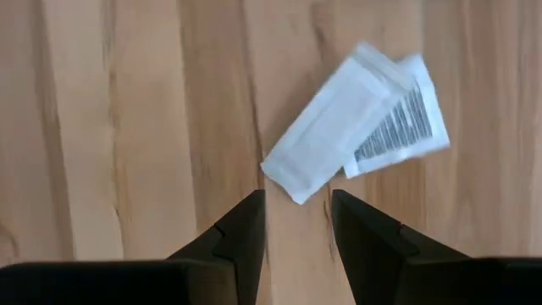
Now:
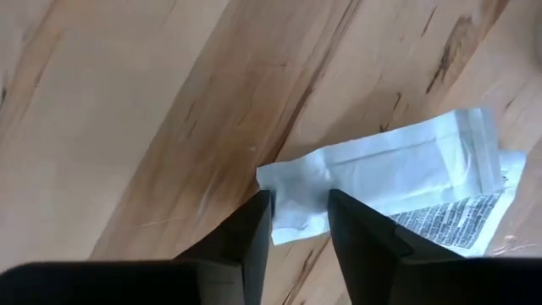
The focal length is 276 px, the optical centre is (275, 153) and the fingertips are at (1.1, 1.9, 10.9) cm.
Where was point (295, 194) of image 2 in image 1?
[290, 167]
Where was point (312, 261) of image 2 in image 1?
[328, 208]
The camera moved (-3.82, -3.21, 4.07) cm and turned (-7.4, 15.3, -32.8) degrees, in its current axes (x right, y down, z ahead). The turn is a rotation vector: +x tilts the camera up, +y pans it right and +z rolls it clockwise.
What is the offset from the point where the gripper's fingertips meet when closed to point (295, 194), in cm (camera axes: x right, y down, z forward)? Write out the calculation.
In image 1: (290, 167)
Lens distortion: small
Without the rotation = (290, 167) rotated by (7.4, -15.3, 32.8) degrees = (219, 118)
Disparity in x = 219 - 295 = -76 px
Pixels from centre = 219 - 275 = -56 px
Depth = (focal length × move right - pixels from centre × move ahead) / disparity = (276 × (-3.82) - (-56) × 4.07) / (-76) = (-1054.32 - (-227.92)) / (-76) = -826.4 / (-76) = 10.9 cm
Right of the camera = (x - centre x) × depth / focal length = (295 - 275) × 10.9 / 276 = 0.8 cm
Down from the camera = (y - centre y) × depth / focal length = (194 - 153) × 10.9 / 276 = 1.6 cm
Offset = (right, down, depth) - fingertips = (0.8, 1.6, 10.9) - (1.1, 1.9, 10.9) = (-0.3, -0.3, 0.0) cm
Between the fingers? yes
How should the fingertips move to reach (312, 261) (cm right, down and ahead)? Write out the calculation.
In image 1: (328, 208)
Lens distortion: small
Without the rotation = (328, 208) rotated by (7.4, -15.3, 32.8) degrees = (230, 172)
Disparity in y = 172 - 261 = -89 px
Pixels from centre = 172 - 153 = 19 px
Depth = (focal length × move down - pixels from centre × move ahead) / disparity = (276 × (-3.21) - 19 × 4.07) / (-89) = (-885.96 - 77.33) / (-89) = -963.29 / (-89) = 10.8 cm
Right of the camera = (x - centre x) × depth / focal length = (312 - 275) × 10.8 / 276 = 1.4 cm
Down from the camera = (y - centre y) × depth / focal length = (261 - 153) × 10.8 / 276 = 4.2 cm
Offset = (right, down, depth) - fingertips = (1.4, 4.2, 10.8) - (1.1, 1.9, 10.9) = (0.3, 2.3, -0.1) cm
Between the fingers? no
